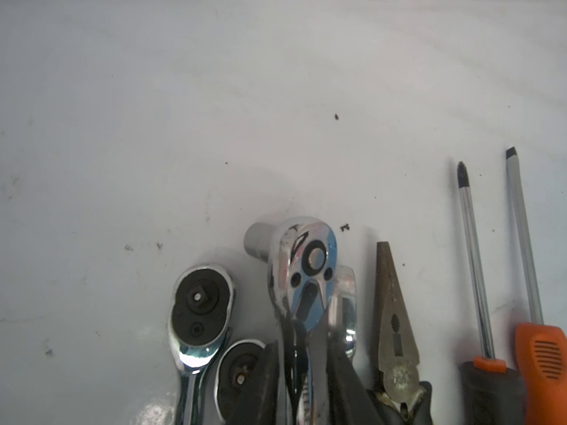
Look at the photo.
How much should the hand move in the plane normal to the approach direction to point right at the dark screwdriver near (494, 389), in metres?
right: 0.089 and down: 0.031
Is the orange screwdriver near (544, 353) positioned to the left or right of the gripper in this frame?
right
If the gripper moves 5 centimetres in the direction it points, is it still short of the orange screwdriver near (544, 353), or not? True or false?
false
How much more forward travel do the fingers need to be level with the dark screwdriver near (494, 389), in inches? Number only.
0.3
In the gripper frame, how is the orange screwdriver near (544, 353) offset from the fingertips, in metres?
right: 0.123, down: 0.028 and forward: 0.022
